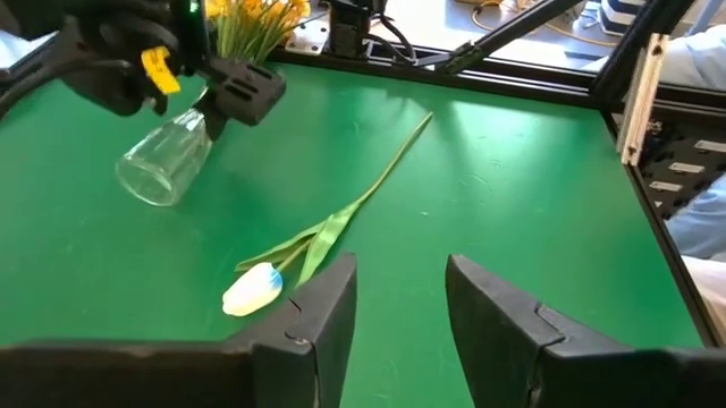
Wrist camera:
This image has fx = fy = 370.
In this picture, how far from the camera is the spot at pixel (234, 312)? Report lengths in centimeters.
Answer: 28.4 cm
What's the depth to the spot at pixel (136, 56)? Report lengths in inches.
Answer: 9.2 in
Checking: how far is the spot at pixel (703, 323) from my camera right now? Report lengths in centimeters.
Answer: 32.8 cm
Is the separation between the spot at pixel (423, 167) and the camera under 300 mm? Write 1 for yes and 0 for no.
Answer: 0
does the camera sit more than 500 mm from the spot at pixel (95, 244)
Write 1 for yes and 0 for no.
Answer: 0
